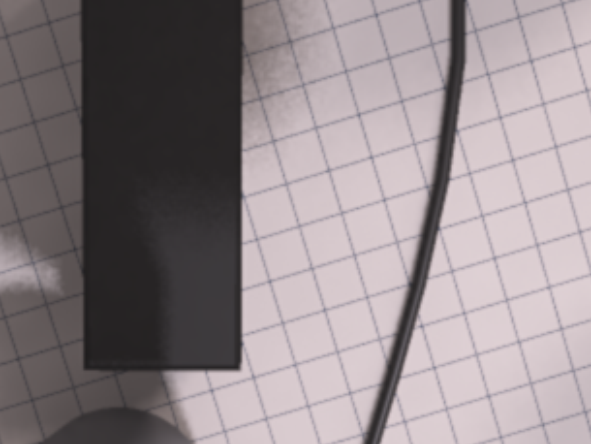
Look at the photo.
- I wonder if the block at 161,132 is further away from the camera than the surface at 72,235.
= No
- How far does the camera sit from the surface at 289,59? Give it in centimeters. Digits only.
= 23.3
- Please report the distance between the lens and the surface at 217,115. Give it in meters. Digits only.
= 0.187
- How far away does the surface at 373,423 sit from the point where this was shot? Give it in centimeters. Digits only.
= 23.8
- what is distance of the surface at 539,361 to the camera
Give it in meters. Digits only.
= 0.244
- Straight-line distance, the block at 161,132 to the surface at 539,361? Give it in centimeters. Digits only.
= 11.7
